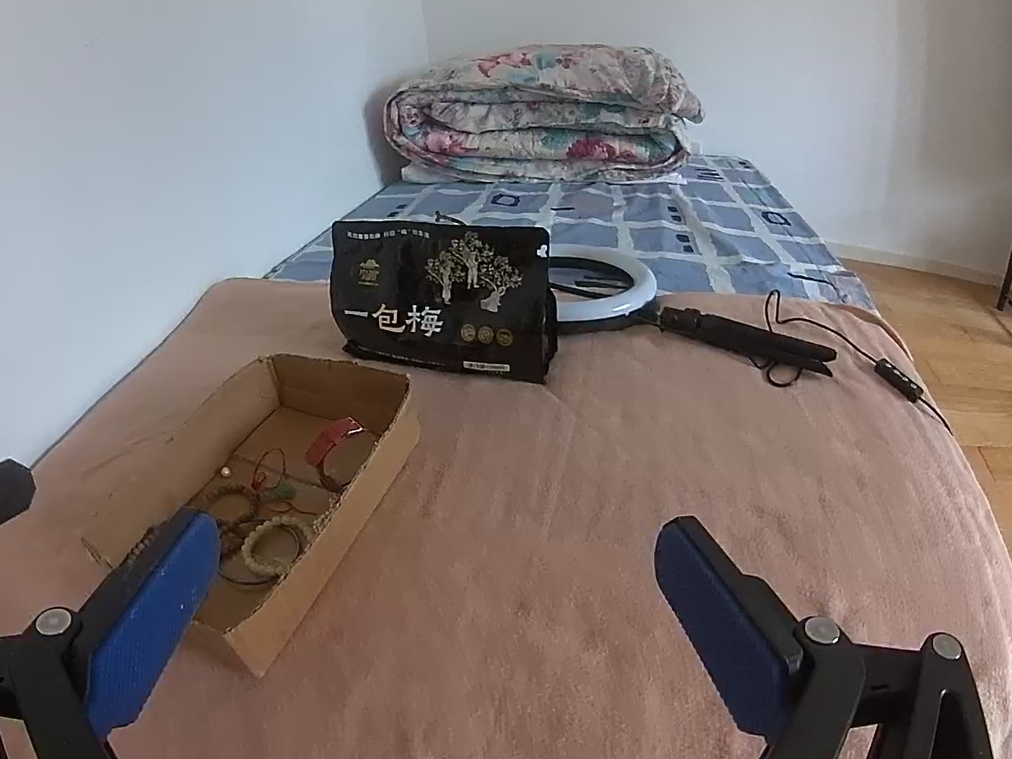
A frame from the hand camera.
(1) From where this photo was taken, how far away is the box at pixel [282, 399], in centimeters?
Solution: Approx. 51.2 centimeters
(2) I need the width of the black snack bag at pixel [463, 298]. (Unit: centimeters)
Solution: Approx. 14.6 centimeters
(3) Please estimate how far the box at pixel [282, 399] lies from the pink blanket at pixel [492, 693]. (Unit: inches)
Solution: Approx. 13.7 inches
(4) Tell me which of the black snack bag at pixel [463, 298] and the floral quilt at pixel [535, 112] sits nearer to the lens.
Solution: The black snack bag
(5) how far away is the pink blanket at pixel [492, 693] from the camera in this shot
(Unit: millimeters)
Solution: Approx. 262 millimeters
